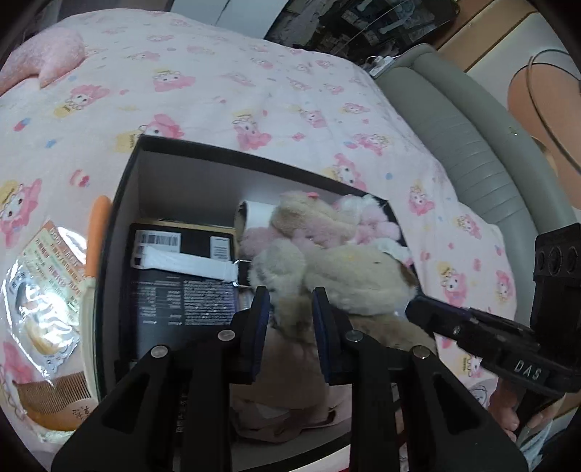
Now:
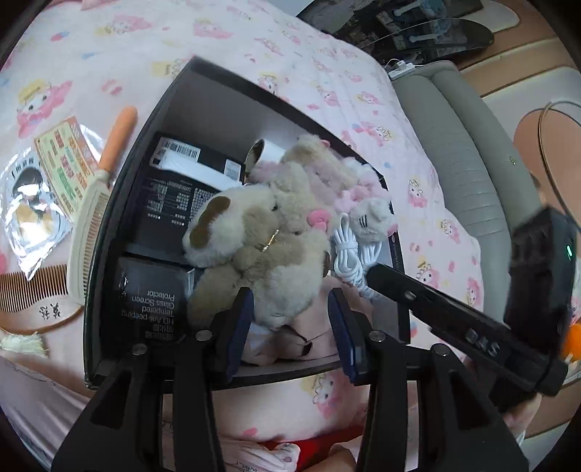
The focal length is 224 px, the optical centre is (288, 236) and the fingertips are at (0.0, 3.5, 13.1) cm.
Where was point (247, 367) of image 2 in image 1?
[271, 446]
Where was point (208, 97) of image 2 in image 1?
[172, 174]
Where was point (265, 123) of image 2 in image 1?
[242, 185]
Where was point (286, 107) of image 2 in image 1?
[258, 163]
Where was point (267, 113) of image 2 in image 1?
[240, 175]
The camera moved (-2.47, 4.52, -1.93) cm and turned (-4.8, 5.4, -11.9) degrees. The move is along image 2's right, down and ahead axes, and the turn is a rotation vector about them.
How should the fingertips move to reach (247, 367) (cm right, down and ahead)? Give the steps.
Match in image 1: (271, 446)
Lens distortion: too large to triangulate
Depth by eye ~ 13.3 cm
Right of the camera ~ -2.8 cm
Down from the camera ~ 9.0 cm
From the fingertips = (right, down, depth) - fingertips = (-2.8, 9.0, 13.3) - (0.0, 3.5, 13.1) = (-2.8, 5.5, 0.2) cm
Between the fingers? no
